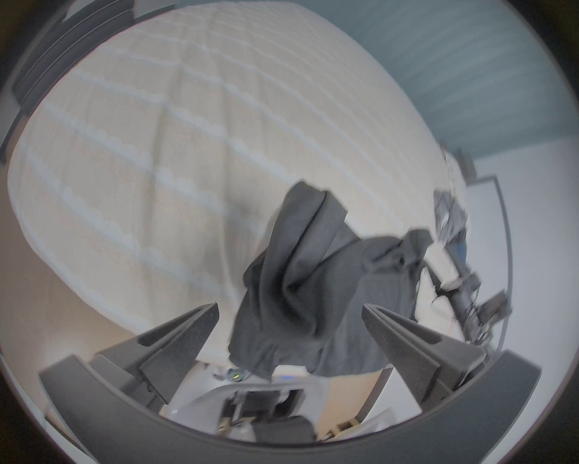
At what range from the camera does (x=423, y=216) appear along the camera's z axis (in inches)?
16.04

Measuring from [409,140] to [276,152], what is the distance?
1.877 feet

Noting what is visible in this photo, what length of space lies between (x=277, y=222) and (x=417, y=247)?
369 millimetres

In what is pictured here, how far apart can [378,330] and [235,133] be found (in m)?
0.226

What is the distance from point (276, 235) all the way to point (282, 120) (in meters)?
0.165

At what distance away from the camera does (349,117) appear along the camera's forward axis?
0.270 m

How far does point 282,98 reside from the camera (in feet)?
0.651

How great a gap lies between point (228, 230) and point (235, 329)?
106mm

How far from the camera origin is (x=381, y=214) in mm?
278

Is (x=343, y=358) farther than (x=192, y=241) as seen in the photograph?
Yes

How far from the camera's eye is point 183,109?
13.4 cm

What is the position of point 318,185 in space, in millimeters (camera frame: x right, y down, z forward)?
(42, -65, 212)

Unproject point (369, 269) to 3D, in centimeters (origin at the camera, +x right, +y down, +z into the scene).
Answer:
(13.6, 6.3, 24.2)

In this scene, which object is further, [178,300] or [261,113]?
[261,113]

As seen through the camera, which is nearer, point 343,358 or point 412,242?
point 343,358

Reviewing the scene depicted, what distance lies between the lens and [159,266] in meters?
0.122

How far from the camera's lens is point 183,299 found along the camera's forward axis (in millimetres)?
129

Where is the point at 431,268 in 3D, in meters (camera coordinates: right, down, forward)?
(0.482, 0.125, 0.407)

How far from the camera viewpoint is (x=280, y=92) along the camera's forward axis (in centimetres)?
19.8

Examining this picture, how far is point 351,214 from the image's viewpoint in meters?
0.237

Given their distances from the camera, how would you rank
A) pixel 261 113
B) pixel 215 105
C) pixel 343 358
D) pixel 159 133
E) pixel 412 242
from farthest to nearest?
1. pixel 412 242
2. pixel 343 358
3. pixel 261 113
4. pixel 215 105
5. pixel 159 133

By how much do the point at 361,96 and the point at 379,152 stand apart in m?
0.182

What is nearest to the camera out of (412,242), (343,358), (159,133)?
(159,133)
